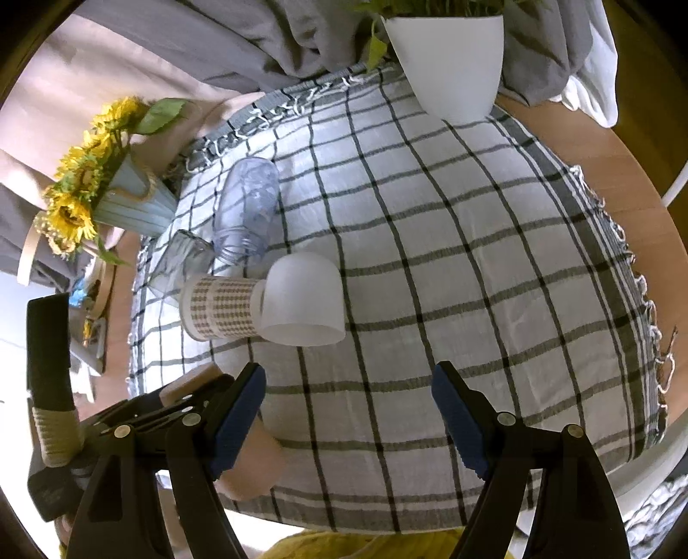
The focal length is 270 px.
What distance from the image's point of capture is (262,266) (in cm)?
28.8

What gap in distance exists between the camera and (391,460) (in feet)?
0.605

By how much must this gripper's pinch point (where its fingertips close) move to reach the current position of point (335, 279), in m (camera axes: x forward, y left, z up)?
(0.079, 0.010, 0.049)

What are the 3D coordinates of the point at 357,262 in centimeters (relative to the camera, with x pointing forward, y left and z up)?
(24.9, -1.0, 3.1)

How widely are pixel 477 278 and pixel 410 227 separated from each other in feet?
0.261

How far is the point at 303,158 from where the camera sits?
1.073 ft

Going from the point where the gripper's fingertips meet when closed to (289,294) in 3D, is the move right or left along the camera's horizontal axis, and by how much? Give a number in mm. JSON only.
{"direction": "left", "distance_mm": 44}

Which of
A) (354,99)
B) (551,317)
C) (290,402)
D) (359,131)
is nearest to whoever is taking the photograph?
(551,317)

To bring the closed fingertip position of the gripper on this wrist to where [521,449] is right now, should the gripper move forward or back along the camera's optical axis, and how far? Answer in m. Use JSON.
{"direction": "back", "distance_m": 0.075}

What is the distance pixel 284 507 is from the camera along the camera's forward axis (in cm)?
19.6

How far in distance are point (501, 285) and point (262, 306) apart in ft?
0.662

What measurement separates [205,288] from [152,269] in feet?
0.871

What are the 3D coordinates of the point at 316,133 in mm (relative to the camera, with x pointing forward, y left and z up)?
(337, 45, 237)

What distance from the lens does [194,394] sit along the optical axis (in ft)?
0.464

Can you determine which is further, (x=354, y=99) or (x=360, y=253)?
(x=354, y=99)

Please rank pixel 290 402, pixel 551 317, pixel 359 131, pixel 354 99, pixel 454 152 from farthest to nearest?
pixel 354 99, pixel 359 131, pixel 454 152, pixel 290 402, pixel 551 317

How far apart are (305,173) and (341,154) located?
52 mm

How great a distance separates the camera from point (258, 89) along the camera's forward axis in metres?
0.375

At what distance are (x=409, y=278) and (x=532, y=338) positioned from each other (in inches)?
4.72

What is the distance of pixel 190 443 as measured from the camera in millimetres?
59

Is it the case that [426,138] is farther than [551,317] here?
Yes

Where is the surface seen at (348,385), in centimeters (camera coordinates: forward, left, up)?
(21.6, -0.2, -7.7)

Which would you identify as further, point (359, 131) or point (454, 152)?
point (359, 131)

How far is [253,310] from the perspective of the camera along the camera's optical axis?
0.703 ft

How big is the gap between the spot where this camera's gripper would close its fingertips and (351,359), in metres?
0.095

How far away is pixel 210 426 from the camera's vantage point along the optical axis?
0.223 feet

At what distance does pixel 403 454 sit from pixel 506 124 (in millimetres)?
378
